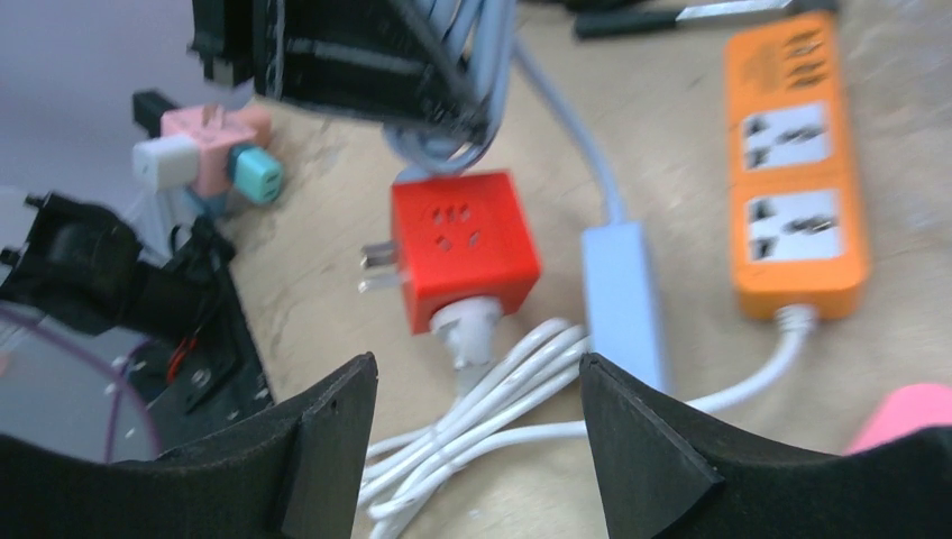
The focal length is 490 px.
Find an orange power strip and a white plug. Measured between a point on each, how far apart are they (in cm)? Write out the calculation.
Orange power strip: pixel (798, 224), depth ≈ 21.1 cm
White plug: pixel (166, 156), depth ≈ 41.9 cm
Gap in the image plane ≈ 42.1 cm
Depth gap = 41.9 - 21.1 = 20.8 cm
Distance = √(gap in the image plane² + depth gap²) = √(42.1² + 20.8²) = 47.0 cm
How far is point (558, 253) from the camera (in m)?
0.31
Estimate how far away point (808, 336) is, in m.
0.22
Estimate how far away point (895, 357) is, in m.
0.20
